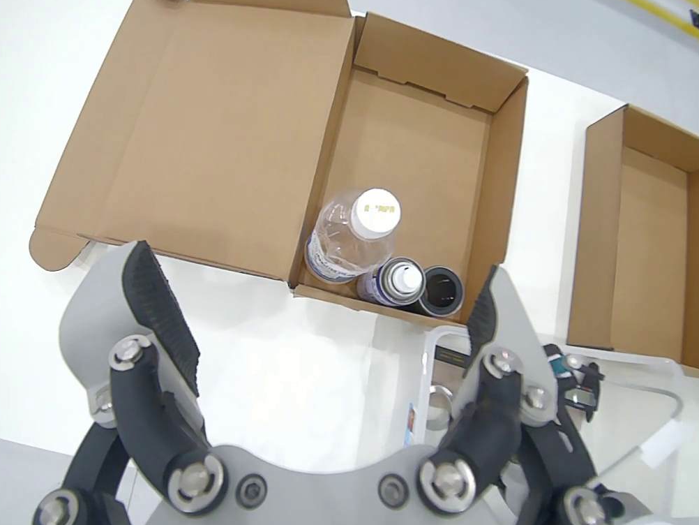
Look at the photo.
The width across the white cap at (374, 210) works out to 0.03m.
